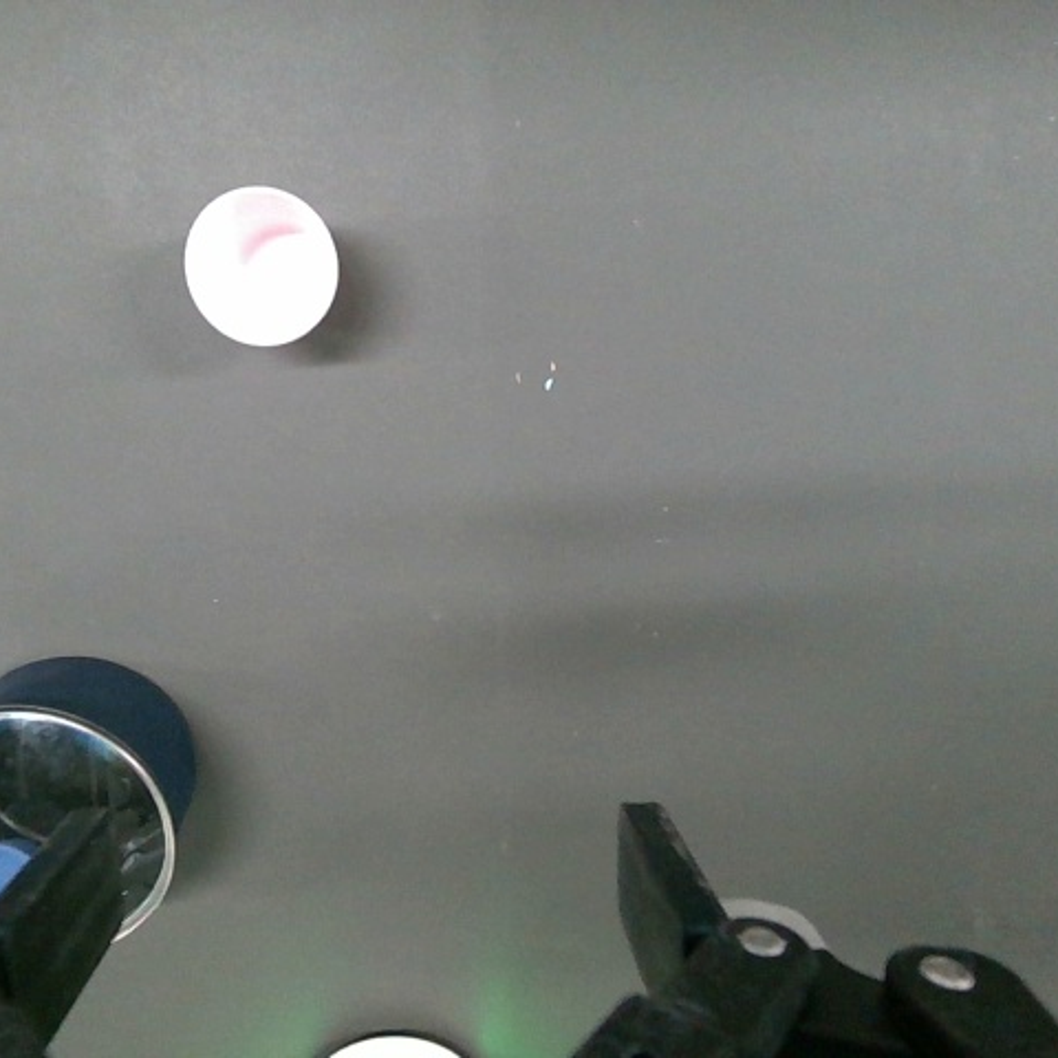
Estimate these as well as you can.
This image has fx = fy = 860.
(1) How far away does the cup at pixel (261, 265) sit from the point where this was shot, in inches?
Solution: I'd estimate 18.5 in.
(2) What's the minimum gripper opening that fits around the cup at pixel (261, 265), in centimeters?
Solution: About 8.0 cm across.
